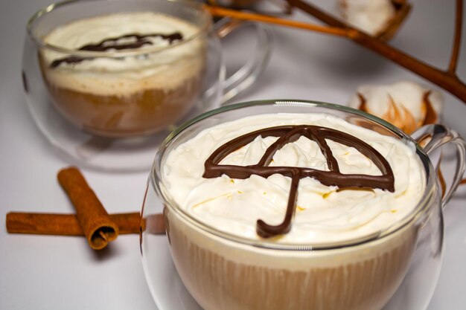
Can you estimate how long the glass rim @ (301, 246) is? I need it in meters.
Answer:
Looks like 0.094 m.
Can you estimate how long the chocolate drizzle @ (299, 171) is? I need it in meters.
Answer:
Looks like 0.064 m.
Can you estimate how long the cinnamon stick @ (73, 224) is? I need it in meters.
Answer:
Looks like 0.070 m.
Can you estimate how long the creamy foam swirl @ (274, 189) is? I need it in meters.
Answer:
Looks like 0.088 m.
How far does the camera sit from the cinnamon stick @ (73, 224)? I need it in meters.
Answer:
0.436 m.
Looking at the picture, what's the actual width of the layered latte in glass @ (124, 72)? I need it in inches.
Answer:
Close to 3.1 in.
